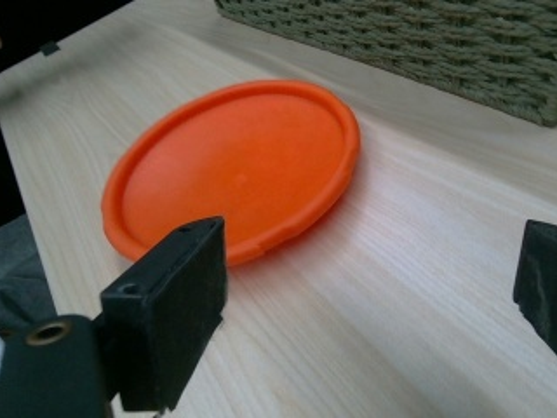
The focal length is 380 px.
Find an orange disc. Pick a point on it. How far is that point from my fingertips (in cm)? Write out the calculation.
Where the fingertips would meet: pixel (363, 231), depth ≈ 11.2 cm
Orange disc: pixel (246, 159), depth ≈ 23.6 cm
Ahead = object depth − fingertip depth = 23.6 − 11.2 = 12.4 cm
Right of the fingertips ≈ -6.3 cm
Down from the fingertips ≈ -3.7 cm
Straight-line distance = √(ahead² + right² + down²) = √(12.4² + (-6.3)² + (-3.7)²) = 14.4 cm
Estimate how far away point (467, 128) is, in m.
0.210
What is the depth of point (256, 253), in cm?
17.0
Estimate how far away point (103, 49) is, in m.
0.459
